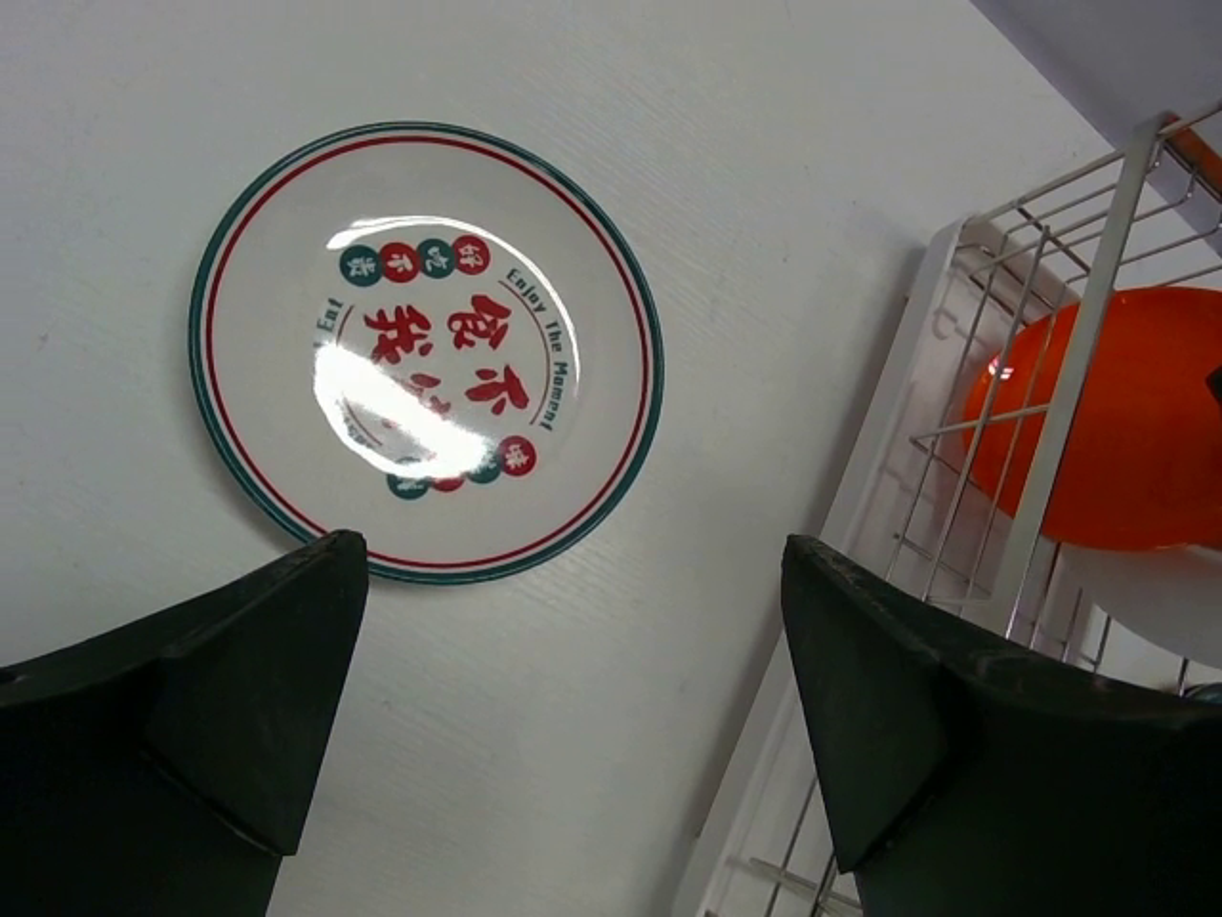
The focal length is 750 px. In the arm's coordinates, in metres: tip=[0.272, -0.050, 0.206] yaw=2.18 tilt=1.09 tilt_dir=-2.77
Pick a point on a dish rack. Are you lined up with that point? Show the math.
Dish rack: at (1131, 218)
Where the gripper would land if it went straight down: (411, 564)
Offset right in the image ≈ 0.271 m
Offset up in the image ≈ 0.145 m
Image right, in the arm's axes = (cos(yaw), sin(yaw)) = (cos(2.18), sin(2.18)) = (-0.572, 0.820)
Image up, in the arm's axes = (-sin(yaw), cos(yaw)) = (-0.820, -0.572)
Move = offset right × image right + offset up × image up = 0.271 × (-0.572, 0.820) + 0.145 × (-0.820, -0.572) = (-0.274, 0.139) m
Goal = tip + move = (0.272, -0.050) + (-0.274, 0.139) = (-0.002, 0.089) m
Distance to move = √((-0.274)² + 0.139²) = 0.307 m
Lined up (within 0.02 m)? 0.307 ≥ 0.02, so no
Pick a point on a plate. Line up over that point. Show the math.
Plate: at (426, 339)
Where the gripper would land if it went straight down: (411, 564)
Offset right in the image ≈ 0.005 m
Offset up in the image ≈ 0.099 m
Image right, in the arm's axes = (cos(yaw), sin(yaw)) = (cos(2.18), sin(2.18)) = (-0.572, 0.820)
Image up, in the arm's axes = (-sin(yaw), cos(yaw)) = (-0.820, -0.572)
Move = offset right × image right + offset up × image up = 0.005 × (-0.572, 0.820) + 0.099 × (-0.820, -0.572) = (-0.084, -0.053) m
Goal = tip + move = (0.272, -0.050) + (-0.084, -0.053) = (0.188, -0.103) m
Distance to move = √((-0.084)² + (-0.053)²) = 0.099 m
Lined up before moving (within 0.02 m)? 0.099 ≥ 0.02, so no
